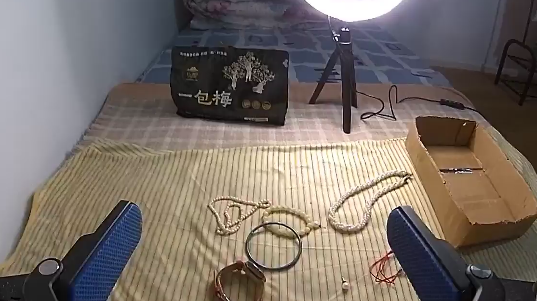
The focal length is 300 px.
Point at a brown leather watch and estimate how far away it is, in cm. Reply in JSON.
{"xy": [240, 268], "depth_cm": 31.1}
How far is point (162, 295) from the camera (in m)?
0.283
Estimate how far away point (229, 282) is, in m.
0.307
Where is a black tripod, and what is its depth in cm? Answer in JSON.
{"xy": [342, 55], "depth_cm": 55.7}
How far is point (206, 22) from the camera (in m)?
1.240
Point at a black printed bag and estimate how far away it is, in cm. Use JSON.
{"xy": [213, 83], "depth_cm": 57.3}
